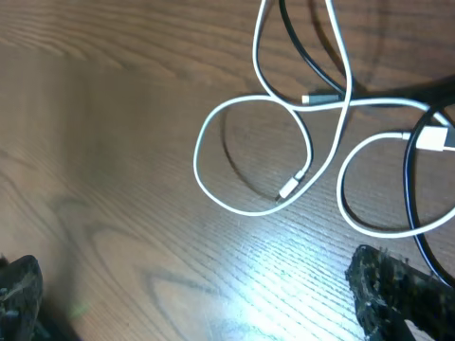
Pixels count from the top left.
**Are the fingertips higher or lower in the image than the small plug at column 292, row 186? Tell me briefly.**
In the image, the fingertips appear lower than the small plug at column 292, row 186.

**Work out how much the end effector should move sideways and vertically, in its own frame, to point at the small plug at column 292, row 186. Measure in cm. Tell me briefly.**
Shift 8.1 centimeters right and 4.0 centimeters down.

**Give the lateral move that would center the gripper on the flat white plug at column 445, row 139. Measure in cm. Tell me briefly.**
15.3 centimeters right or so.

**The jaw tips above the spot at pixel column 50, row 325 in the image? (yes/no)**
Yes.

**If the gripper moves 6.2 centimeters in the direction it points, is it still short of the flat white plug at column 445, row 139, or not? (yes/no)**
yes

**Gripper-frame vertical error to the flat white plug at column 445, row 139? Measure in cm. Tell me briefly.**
Around 1.2 centimeters up, I think.

